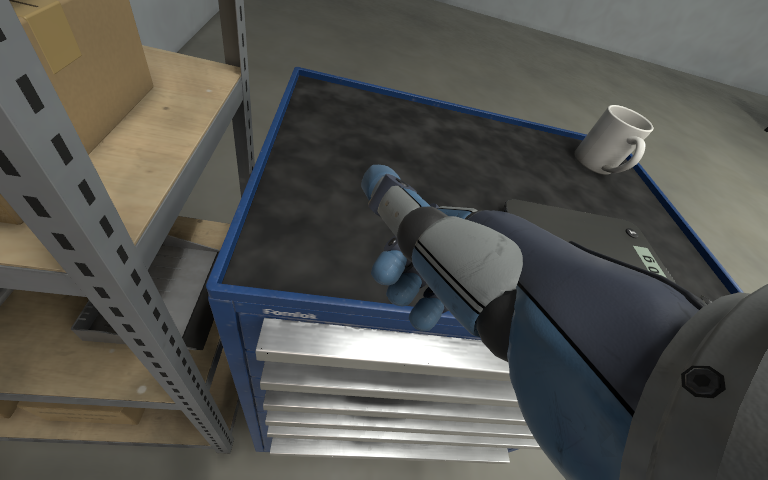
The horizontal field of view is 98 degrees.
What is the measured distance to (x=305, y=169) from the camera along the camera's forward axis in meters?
0.439

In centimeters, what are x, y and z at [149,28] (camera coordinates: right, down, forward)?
(-140.4, -126.6, 201.5)

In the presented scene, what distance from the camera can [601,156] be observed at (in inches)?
23.27

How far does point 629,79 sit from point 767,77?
11.304ft

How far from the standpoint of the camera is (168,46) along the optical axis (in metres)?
2.252

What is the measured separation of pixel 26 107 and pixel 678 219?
79.5 cm

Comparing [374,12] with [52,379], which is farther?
[374,12]

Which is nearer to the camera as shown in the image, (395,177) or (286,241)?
(395,177)

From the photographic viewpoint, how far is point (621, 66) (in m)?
4.975

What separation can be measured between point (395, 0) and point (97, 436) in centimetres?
520.4

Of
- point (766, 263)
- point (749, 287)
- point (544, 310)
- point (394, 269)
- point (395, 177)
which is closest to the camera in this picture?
point (544, 310)

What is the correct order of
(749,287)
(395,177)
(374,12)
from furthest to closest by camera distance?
(374,12) → (749,287) → (395,177)

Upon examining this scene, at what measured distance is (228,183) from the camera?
1691 mm

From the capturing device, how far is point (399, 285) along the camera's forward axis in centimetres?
16.5

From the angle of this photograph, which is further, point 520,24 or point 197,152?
point 520,24

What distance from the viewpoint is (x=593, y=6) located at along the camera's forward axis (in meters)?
4.983

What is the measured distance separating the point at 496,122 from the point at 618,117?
8.25 inches

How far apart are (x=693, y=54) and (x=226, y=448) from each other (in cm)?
798.7

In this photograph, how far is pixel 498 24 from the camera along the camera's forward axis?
488.3cm

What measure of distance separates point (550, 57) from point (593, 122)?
165.6 centimetres

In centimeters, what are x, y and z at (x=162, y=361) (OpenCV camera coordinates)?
(-29.4, 16.1, 44.7)

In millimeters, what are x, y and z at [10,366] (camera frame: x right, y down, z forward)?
(-654, 221, 589)

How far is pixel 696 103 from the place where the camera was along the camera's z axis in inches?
182.39
